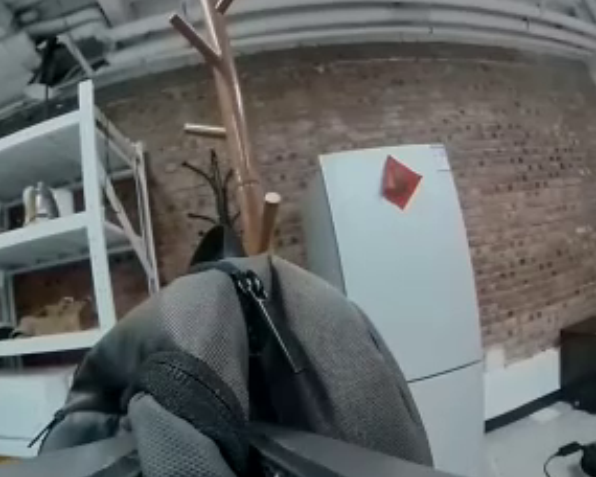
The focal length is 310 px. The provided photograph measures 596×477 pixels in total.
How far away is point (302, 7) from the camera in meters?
1.60

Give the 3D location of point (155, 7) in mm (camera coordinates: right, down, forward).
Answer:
(-775, -1450, 1590)

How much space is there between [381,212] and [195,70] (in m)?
1.45

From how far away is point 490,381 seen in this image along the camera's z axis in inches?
69.40

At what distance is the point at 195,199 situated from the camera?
5.388 feet

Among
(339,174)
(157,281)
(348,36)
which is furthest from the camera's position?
(348,36)

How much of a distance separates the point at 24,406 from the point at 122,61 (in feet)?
5.81

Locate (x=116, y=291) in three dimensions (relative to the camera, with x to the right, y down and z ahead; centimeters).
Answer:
(-96.5, 28.1, 148.2)

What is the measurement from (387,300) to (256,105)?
1312mm

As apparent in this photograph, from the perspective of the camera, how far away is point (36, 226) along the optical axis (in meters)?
0.87

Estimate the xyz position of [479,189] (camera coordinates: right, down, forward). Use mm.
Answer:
(1114, -306, 1909)

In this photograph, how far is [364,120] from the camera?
1.86 meters

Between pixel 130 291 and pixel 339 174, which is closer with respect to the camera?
pixel 339 174

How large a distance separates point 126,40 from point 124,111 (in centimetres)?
42.0

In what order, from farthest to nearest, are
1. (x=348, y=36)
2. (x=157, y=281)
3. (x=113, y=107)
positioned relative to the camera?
1. (x=348, y=36)
2. (x=113, y=107)
3. (x=157, y=281)

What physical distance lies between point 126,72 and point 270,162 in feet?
3.50

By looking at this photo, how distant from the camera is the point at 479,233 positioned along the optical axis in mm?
1868

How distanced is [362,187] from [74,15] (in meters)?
1.72

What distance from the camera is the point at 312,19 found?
1.62m

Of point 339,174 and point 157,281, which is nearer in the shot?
point 339,174

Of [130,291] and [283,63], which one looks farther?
[283,63]

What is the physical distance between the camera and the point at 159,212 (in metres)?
1.60

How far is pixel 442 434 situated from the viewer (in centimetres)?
105.0
